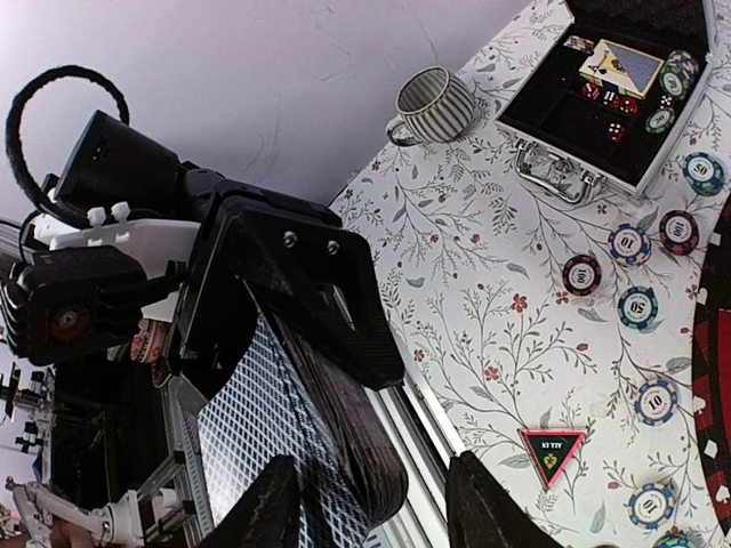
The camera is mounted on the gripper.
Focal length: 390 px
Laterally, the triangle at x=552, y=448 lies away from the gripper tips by 16.8 cm to the right.
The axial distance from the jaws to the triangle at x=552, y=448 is 14.4 cm.
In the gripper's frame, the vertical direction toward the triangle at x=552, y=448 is down.
